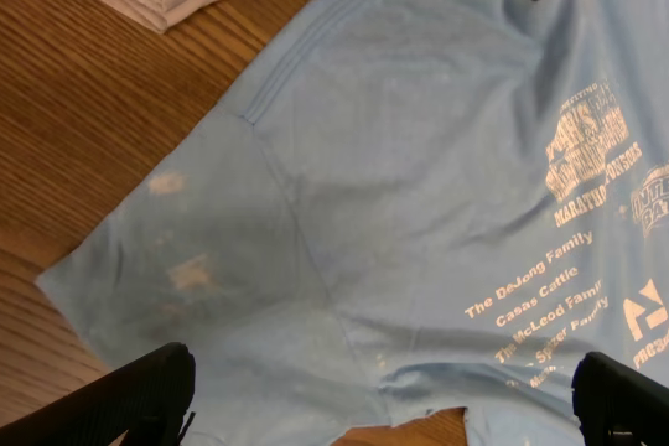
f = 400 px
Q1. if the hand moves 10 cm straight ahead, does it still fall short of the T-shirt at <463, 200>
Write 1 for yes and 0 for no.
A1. 1

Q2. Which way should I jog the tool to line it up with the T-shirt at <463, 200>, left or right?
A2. right

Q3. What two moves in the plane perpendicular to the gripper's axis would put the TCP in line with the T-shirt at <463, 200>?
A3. right by 5.3 cm, down by 3.3 cm

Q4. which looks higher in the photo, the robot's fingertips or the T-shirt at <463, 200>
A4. the T-shirt at <463, 200>

